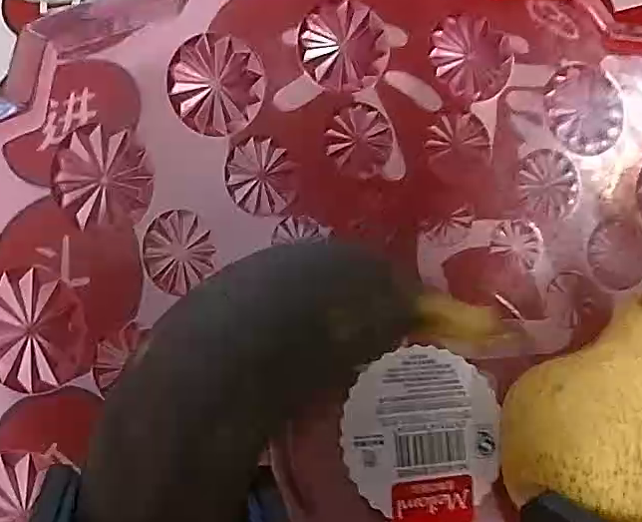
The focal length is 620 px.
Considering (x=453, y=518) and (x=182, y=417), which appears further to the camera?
(x=453, y=518)

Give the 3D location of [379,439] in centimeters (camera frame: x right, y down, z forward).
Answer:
(1.8, 5.0, 17.2)

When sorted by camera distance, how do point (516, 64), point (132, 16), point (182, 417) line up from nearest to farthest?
point (182, 417) → point (132, 16) → point (516, 64)

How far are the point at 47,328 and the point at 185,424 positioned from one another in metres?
0.053

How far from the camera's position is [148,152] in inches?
6.14

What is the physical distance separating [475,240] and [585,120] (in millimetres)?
58

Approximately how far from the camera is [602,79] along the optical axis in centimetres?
18.7

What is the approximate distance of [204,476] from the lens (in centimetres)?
9.6

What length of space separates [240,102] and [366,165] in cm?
4.5

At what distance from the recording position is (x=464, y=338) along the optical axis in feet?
0.629

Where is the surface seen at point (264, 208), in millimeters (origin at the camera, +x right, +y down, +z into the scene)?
(-17, -16, 183)

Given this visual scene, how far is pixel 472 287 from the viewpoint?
20.1 cm

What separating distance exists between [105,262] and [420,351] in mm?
97

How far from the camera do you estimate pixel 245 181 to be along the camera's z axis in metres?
0.178

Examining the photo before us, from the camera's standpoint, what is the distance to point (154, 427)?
3.82 inches

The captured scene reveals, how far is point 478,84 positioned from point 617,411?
112mm

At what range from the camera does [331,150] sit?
188 mm

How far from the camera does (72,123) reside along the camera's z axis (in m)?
0.139

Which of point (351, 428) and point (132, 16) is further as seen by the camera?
point (351, 428)

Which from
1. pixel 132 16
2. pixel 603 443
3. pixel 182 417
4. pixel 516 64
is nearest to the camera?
pixel 182 417

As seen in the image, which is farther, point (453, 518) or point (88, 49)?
point (453, 518)

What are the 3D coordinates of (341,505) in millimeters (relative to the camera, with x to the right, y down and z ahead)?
(8, 68, 164)

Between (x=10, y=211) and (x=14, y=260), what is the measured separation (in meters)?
0.012
